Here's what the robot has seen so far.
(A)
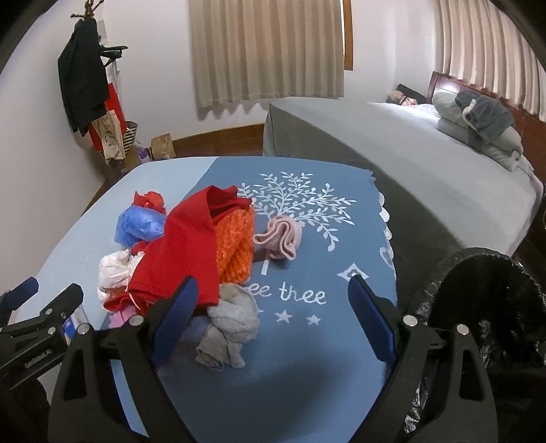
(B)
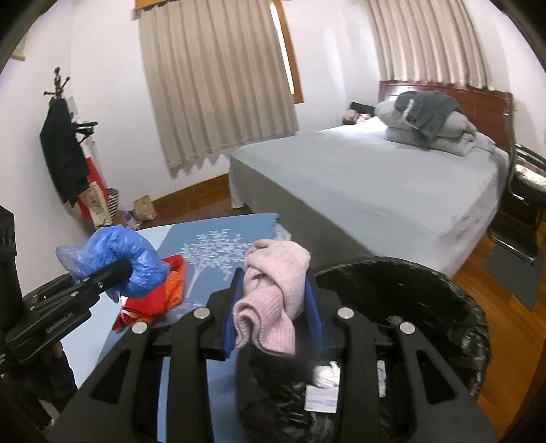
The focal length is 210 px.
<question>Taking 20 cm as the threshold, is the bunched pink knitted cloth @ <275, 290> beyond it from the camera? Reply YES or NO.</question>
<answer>NO</answer>
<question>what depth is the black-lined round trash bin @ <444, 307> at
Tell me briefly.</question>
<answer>About 22.1 cm.</answer>
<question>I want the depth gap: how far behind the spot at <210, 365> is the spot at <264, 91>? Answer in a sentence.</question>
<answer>Depth difference is 171.2 cm.</answer>
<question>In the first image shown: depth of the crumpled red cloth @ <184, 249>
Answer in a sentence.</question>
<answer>The crumpled red cloth @ <184, 249> sits about 15.6 cm away.</answer>
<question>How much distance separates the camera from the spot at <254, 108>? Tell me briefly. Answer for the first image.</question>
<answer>Maybe 185.7 cm.</answer>
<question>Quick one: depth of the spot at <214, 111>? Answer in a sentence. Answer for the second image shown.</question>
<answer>It's about 185.9 cm away.</answer>
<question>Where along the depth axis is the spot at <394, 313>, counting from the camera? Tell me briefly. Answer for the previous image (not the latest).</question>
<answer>7.1 cm, roughly.</answer>
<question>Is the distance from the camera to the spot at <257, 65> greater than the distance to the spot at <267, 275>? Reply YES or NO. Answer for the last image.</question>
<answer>YES</answer>
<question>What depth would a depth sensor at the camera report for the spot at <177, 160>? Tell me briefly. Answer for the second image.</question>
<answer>Around 191.8 cm.</answer>
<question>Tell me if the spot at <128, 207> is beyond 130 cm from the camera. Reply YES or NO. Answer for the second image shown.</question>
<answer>YES</answer>
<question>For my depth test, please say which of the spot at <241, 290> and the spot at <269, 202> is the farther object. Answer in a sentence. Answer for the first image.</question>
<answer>The farther one is the spot at <269, 202>.</answer>
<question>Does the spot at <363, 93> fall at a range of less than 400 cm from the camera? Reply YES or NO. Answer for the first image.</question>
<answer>YES</answer>
